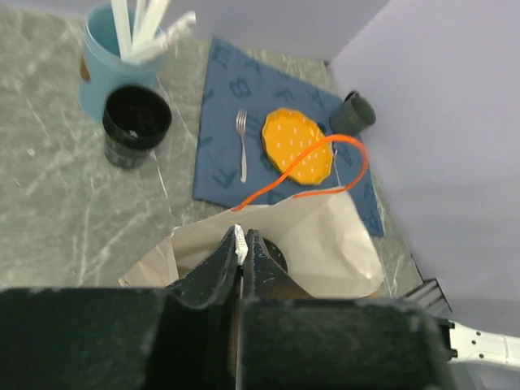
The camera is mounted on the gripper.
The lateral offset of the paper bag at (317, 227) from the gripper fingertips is 79 millimeters to the right.
